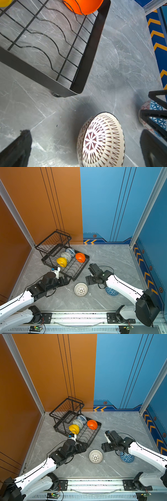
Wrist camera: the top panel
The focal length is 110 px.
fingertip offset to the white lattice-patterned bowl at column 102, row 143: 3.8 cm to the right / 16.3 cm down / 9.8 cm forward
